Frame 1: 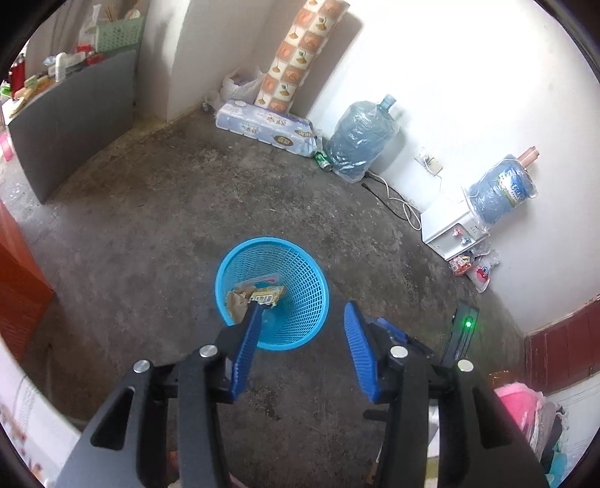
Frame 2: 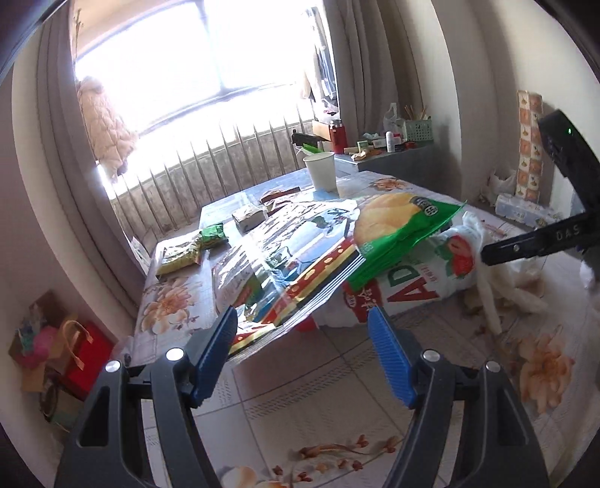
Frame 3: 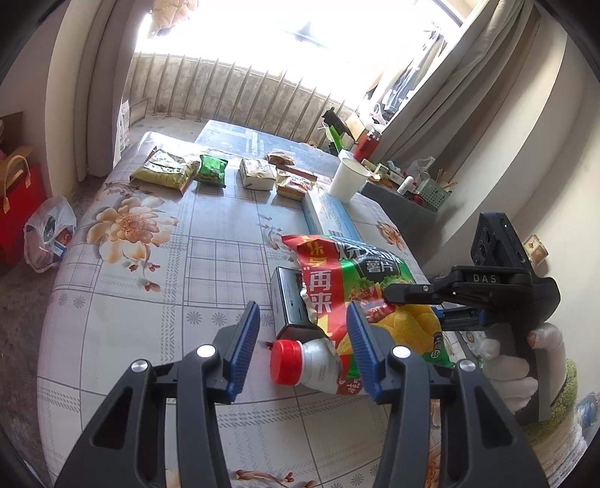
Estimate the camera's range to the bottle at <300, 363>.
Approximately 17.0 cm.
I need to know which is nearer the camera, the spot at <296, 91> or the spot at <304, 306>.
The spot at <304, 306>.
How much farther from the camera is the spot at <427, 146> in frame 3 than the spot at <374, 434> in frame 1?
50.3 cm.
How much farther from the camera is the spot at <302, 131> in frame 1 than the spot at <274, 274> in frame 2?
84.3 cm.
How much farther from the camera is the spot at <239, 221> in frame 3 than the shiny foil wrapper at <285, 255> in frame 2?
11.8 cm.
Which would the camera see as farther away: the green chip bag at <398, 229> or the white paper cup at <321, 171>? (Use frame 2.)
The white paper cup.
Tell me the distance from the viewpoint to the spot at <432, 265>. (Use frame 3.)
Approximately 136.3 cm.
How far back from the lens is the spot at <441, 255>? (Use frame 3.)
Approximately 129.5 cm.
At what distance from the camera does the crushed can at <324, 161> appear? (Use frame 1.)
Approximately 108.5 cm.
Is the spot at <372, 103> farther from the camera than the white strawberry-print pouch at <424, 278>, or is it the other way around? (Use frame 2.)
The spot at <372, 103>.
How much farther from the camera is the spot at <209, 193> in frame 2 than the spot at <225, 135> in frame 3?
141.7 cm.
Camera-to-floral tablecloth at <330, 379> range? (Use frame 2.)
Approximately 17.4 cm.
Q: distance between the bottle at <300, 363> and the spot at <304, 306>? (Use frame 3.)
Approximately 6.5 cm.
